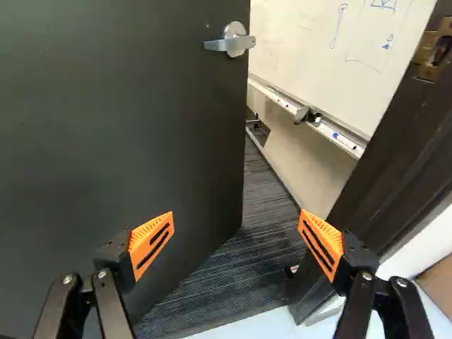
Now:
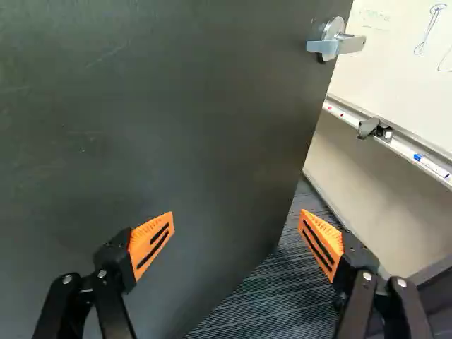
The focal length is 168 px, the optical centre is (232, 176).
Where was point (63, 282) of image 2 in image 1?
on the gripper
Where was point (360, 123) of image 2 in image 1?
[297, 111]
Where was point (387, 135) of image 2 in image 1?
[317, 120]
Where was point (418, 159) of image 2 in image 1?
[335, 137]
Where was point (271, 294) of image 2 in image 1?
[233, 267]
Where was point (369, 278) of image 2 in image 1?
on the gripper
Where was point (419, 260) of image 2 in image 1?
hidden
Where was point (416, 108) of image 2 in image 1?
[333, 94]
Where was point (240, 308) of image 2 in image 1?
[204, 281]
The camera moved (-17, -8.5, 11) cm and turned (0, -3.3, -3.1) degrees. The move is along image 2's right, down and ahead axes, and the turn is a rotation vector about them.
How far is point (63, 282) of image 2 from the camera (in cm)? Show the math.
Same point in image 1: it moves with the camera, so can't triangulate
Estimated depth ≈ 9.7 cm
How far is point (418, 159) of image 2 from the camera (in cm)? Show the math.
Same point in image 1: (335, 137)
Lens distortion: too large to triangulate
Estimated depth ≈ 58.9 cm
